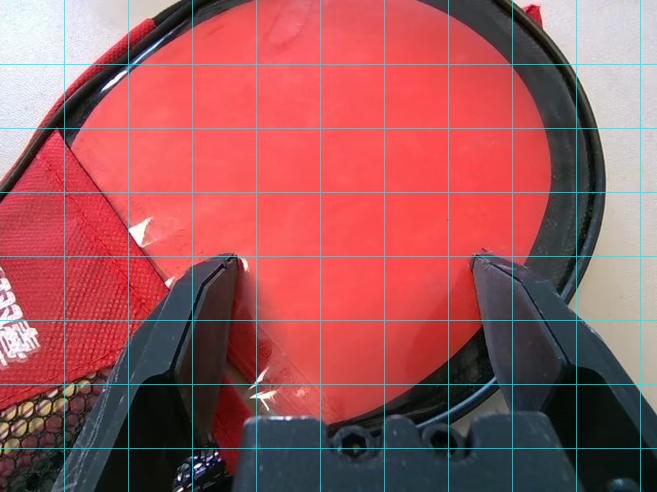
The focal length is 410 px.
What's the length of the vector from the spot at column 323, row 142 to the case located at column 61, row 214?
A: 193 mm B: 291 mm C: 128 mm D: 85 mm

D

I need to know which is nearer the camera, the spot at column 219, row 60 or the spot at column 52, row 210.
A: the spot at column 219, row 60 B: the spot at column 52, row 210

B

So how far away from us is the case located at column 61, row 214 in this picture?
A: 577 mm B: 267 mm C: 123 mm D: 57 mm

C

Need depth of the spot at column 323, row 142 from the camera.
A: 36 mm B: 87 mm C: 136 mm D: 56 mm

C

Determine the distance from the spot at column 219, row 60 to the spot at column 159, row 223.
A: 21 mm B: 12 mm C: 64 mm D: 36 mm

C

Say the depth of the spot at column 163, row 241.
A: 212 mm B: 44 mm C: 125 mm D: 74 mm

C

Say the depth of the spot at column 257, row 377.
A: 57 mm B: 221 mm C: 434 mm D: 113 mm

D

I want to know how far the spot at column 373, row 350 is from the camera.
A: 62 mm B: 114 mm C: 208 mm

B

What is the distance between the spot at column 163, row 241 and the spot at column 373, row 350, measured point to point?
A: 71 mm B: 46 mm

A

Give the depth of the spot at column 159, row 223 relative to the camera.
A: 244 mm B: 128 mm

B

